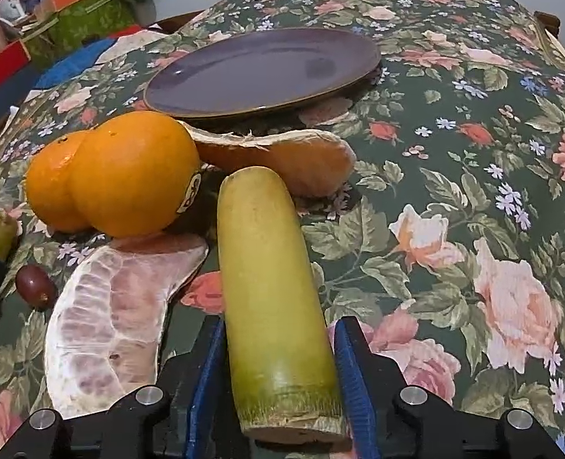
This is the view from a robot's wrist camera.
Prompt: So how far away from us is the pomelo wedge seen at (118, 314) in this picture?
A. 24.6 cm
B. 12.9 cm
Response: B

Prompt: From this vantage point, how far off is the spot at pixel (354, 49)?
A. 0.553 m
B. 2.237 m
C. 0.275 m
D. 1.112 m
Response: C

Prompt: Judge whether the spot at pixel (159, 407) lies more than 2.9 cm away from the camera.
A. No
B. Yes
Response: B

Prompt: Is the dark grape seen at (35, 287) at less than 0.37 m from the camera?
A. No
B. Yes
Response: B

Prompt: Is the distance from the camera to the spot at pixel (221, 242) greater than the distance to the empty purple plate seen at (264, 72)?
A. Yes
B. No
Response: B

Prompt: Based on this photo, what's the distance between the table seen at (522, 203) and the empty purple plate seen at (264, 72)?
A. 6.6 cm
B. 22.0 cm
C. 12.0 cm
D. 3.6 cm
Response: B

